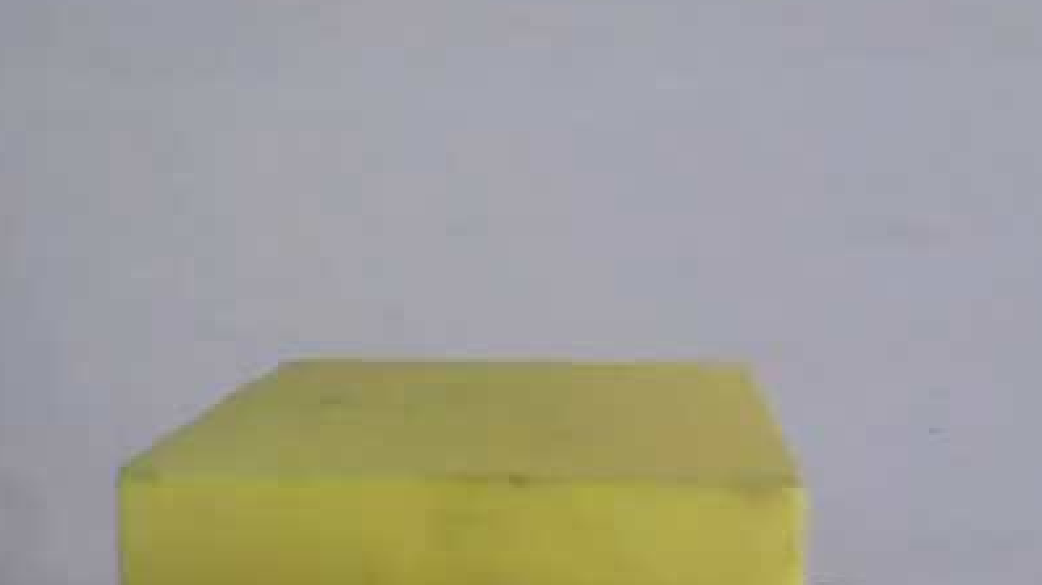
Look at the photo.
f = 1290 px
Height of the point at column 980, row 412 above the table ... 0.0 cm
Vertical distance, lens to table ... 32.4 cm
